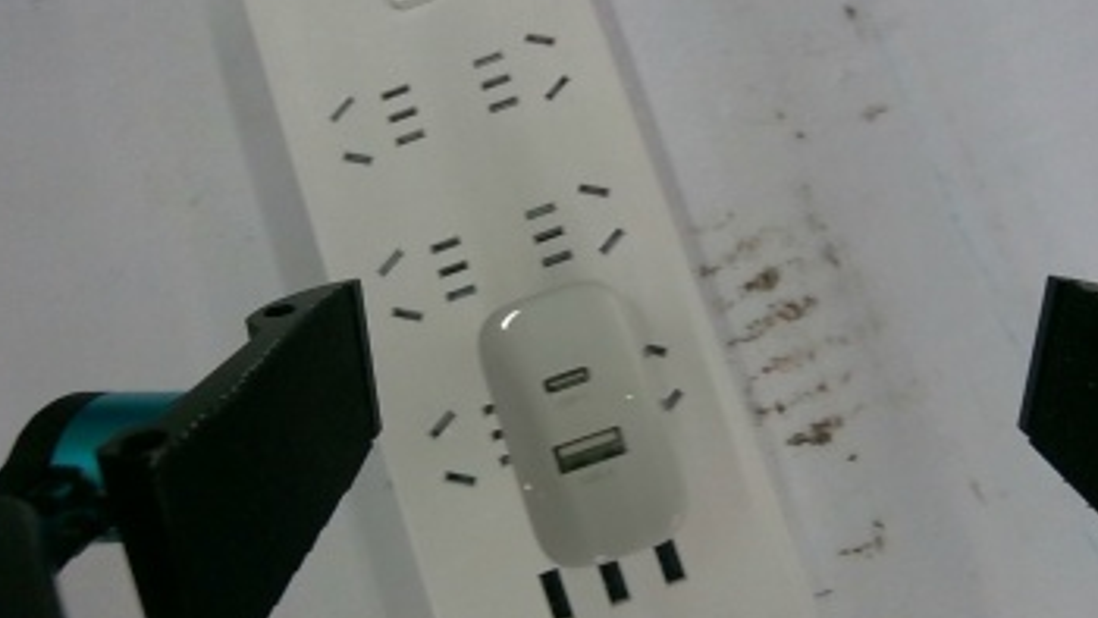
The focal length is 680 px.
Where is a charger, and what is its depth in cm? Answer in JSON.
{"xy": [588, 421], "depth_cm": 16.5}
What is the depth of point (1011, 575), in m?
0.187
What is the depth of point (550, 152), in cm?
17.2
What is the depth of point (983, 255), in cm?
19.7
